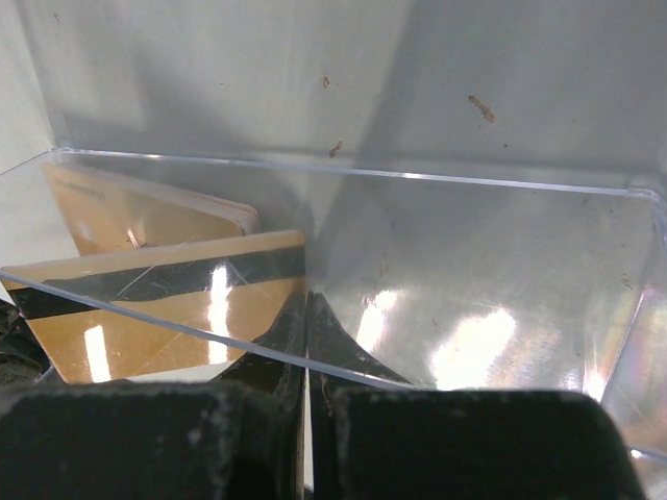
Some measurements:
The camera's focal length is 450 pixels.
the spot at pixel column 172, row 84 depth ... 125 mm
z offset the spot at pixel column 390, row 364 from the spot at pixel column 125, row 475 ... 130 mm
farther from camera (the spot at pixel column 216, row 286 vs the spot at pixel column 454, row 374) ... The spot at pixel column 454, row 374
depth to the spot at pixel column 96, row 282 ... 121 mm
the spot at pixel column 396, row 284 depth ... 136 mm
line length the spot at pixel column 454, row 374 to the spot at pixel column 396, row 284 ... 39 mm
